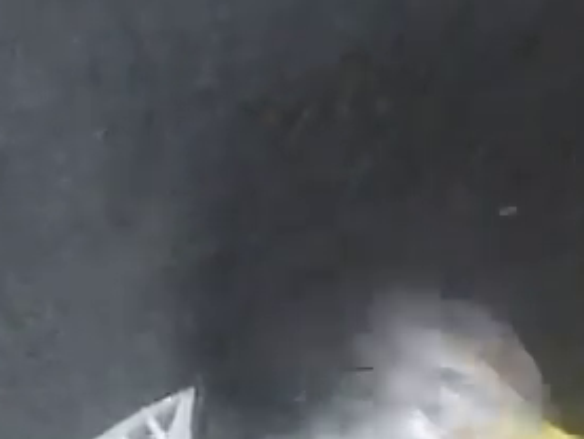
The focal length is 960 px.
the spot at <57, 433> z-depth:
130 millimetres.
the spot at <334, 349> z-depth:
115 millimetres.
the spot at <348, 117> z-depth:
112 millimetres.
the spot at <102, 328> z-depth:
124 millimetres.
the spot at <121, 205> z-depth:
119 millimetres.
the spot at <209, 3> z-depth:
110 millimetres.
